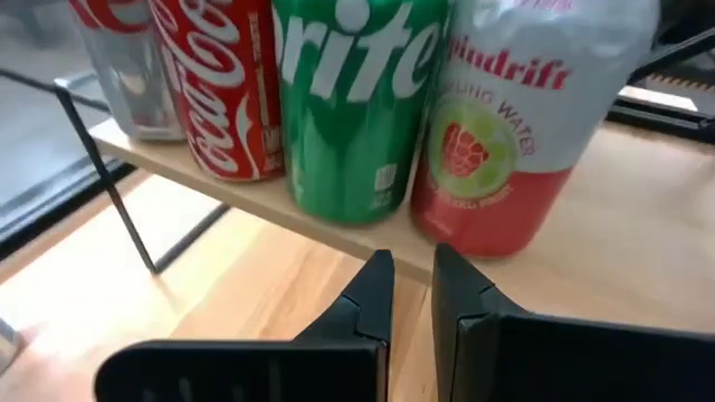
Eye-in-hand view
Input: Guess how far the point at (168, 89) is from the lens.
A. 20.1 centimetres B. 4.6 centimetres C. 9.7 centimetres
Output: A
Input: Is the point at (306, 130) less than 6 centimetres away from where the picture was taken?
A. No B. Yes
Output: A
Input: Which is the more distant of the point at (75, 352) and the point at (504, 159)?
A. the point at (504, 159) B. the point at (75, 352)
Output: B
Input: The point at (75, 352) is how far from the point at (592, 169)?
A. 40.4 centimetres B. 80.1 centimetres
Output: A
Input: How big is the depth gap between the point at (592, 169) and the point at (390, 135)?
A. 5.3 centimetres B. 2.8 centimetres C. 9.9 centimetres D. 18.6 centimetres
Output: C
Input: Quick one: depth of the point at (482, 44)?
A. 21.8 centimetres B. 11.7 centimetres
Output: B
